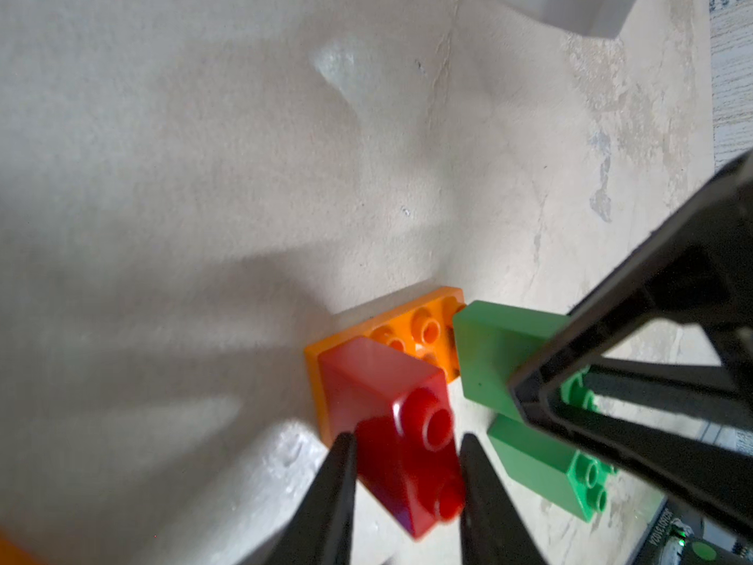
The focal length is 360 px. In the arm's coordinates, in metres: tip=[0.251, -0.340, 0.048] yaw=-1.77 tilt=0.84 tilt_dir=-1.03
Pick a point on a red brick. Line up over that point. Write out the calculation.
Red brick: at (386, 383)
Going straight down, the gripper lands at: (411, 452)
Gap right in the picture ≈ -0.012 m
Gap up in the picture ≈ 0.020 m
Picture right, in the arm's axes = (cos(yaw), sin(yaw)) = (cos(-1.77), sin(-1.77)) = (-0.198, -0.980)
Picture up, in the arm's axes = (-sin(yaw), cos(yaw)) = (0.980, -0.198)
Move = gap right × picture right + gap up × picture up = -0.012 × (-0.198, -0.980) + 0.020 × (0.980, -0.198) = (0.022, 0.008) m
New position = tip + move = (0.251, -0.340) + (0.022, 0.008) = (0.273, -0.332) m
Length of the move = √(0.022² + 0.008²) = 0.023 m
Lined up already (within 0.02 m)? 0.023 ≥ 0.02, so no
